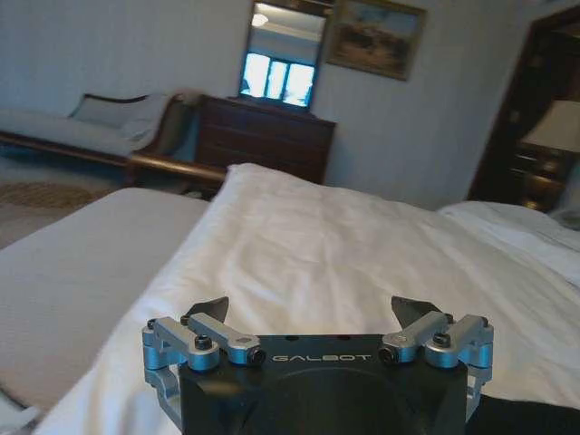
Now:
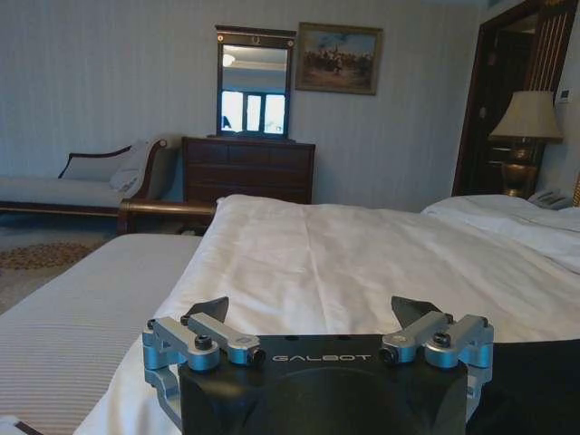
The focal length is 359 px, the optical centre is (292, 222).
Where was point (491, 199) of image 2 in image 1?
[513, 210]
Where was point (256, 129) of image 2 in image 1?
[277, 97]
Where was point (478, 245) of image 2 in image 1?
[498, 258]
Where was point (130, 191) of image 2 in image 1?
[140, 142]
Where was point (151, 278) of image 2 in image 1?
[152, 239]
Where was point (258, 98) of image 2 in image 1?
[284, 65]
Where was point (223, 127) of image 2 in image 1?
[242, 90]
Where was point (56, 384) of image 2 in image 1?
[38, 342]
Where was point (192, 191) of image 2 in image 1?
[204, 152]
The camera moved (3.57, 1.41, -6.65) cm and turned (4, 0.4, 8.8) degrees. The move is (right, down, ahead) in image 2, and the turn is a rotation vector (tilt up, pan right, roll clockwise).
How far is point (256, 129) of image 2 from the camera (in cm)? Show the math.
Match in image 1: (277, 97)
Lens distortion: small
With the camera's turn undone = (277, 97) rotated by (-4, -0.4, -8.8) degrees = (258, 128)
Disparity in x = 258 − 256 = 2 px, too small to triangulate
Estimated depth ≈ 349.1 cm
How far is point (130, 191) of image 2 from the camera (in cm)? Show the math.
Match in image 1: (140, 142)
Lens distortion: small
With the camera's turn undone = (140, 142) rotated by (-4, -0.4, -8.8) degrees = (130, 192)
Disparity in y = 192 − 191 = 1 px, too small to triangulate
Estimated depth ≈ 288.7 cm
